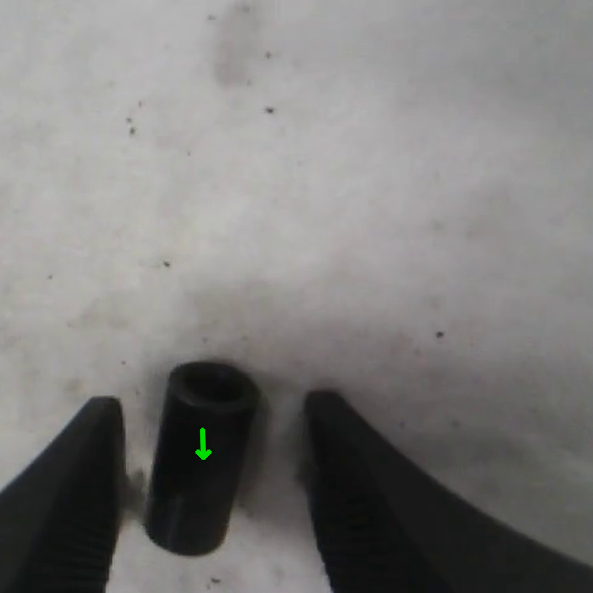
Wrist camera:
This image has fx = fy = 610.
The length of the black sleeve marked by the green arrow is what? About 1.5 in
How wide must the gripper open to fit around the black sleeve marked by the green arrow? About 0.7 in
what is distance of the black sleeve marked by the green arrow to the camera About 4.6 in
